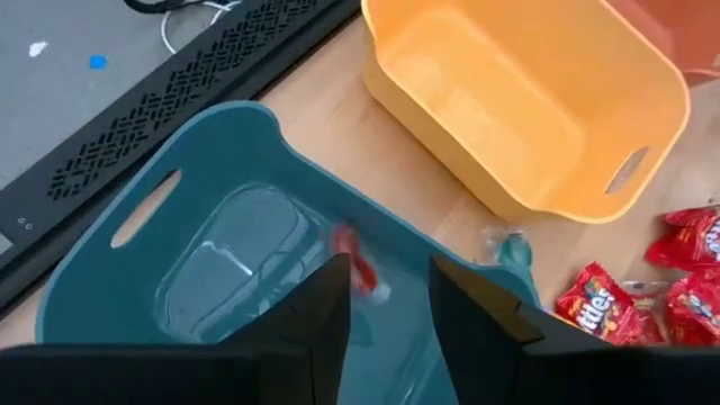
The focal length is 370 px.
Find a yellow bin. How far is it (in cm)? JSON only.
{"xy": [529, 86], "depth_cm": 30.7}
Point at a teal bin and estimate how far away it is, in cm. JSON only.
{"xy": [231, 242], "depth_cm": 23.5}
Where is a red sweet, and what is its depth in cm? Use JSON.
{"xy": [596, 305], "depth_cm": 26.0}
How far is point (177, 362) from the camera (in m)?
0.036
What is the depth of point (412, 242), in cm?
22.1
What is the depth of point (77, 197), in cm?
21.5
